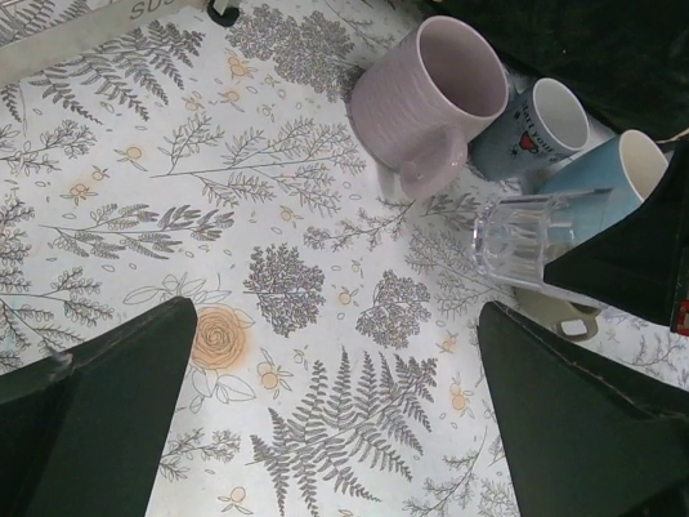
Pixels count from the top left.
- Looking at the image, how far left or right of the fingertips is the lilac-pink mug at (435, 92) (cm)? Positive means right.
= +6.9
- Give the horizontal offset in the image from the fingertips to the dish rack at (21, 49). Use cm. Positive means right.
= -16.9
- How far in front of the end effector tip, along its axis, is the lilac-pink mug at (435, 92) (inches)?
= 8.9
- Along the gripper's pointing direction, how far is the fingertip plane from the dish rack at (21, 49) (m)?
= 0.173
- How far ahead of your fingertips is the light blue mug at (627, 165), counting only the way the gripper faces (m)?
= 0.261
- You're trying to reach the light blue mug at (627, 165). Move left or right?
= right
